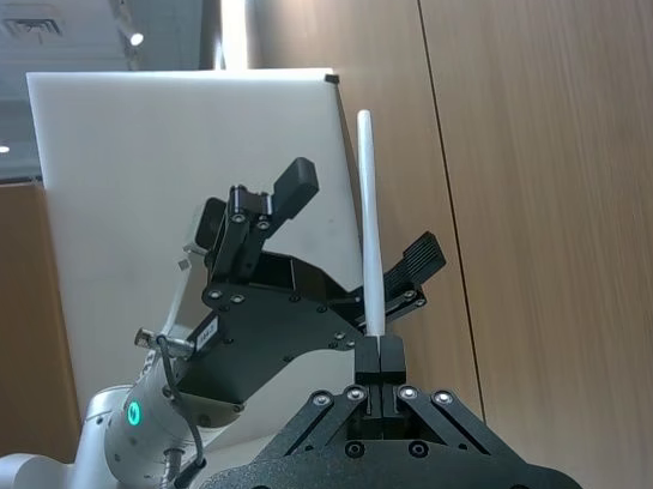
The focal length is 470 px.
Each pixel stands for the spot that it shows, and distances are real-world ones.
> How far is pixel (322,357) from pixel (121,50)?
I'd say 128.4 in.
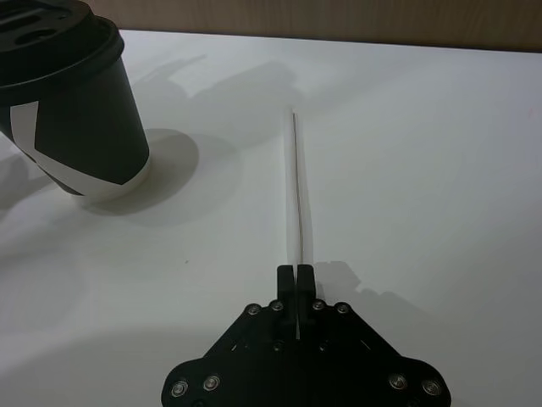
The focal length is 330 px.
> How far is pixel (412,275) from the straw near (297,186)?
I'd say 3.6 in.
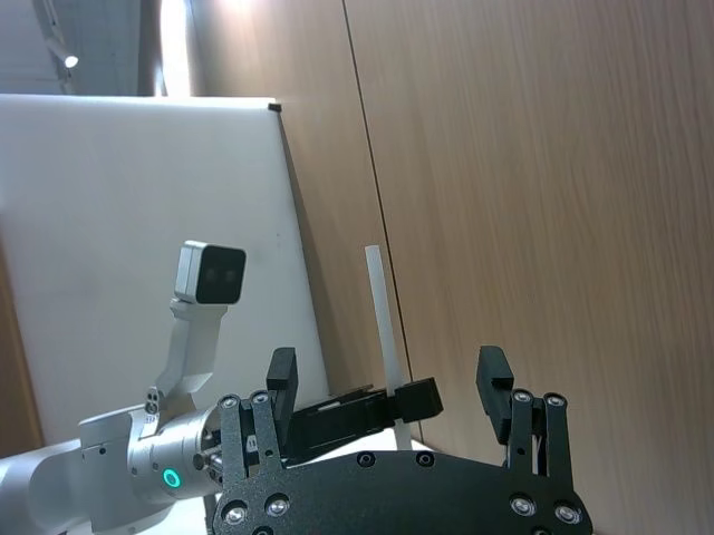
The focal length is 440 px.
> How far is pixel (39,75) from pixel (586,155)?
I'd say 147.7 in.
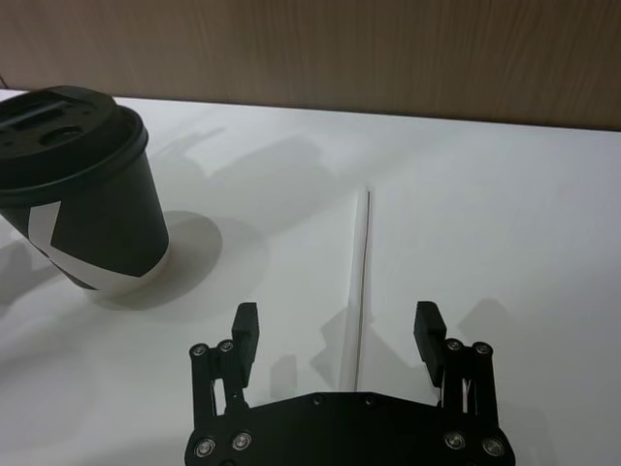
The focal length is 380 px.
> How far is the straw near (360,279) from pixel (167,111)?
I'd say 12.9 in.
